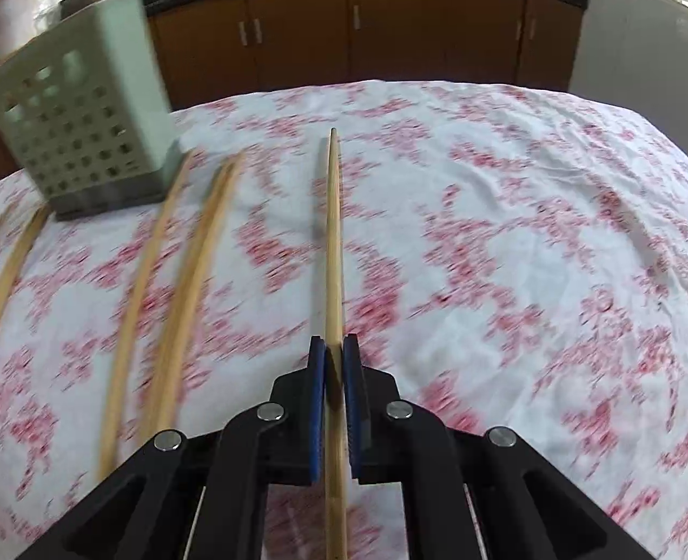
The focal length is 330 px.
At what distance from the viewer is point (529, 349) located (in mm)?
128

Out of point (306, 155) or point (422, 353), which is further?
point (306, 155)

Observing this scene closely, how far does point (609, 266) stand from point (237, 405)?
0.686 ft

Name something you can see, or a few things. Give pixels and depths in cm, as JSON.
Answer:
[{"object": "utensil holder", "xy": [85, 116], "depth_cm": 14.0}]

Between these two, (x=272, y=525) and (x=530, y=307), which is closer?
(x=272, y=525)

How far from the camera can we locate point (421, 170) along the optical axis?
210 mm

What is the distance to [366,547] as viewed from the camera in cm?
8.7

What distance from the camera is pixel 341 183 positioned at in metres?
0.203

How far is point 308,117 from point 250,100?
8.3 centimetres

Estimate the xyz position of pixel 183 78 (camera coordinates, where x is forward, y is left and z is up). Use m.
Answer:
(1.076, 0.658, 0.819)

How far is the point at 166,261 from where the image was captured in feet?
0.550

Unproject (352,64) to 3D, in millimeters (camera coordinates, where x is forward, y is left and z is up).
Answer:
(1153, -40, 869)

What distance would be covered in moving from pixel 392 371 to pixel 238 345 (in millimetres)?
65

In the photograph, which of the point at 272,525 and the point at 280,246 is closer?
the point at 272,525

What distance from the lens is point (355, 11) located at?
969 mm

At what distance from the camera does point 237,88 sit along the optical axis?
1165mm

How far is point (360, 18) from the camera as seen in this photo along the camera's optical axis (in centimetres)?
99.4

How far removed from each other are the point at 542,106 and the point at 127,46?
39.4 cm
